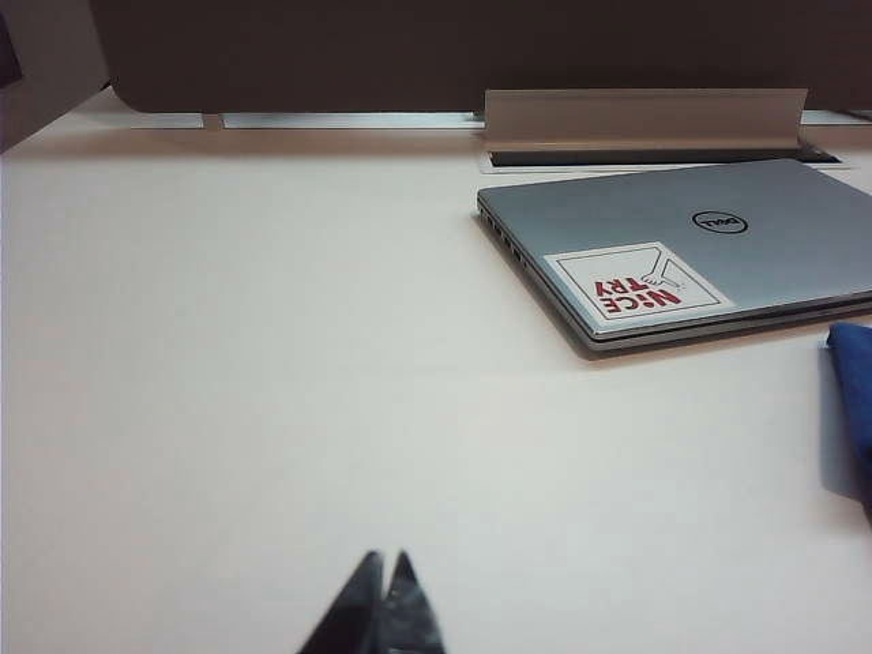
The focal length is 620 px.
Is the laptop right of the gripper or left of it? Right.
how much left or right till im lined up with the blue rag 23.4cm to the right.
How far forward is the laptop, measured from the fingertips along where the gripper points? 34.5cm.
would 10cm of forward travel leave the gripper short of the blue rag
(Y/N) Y.
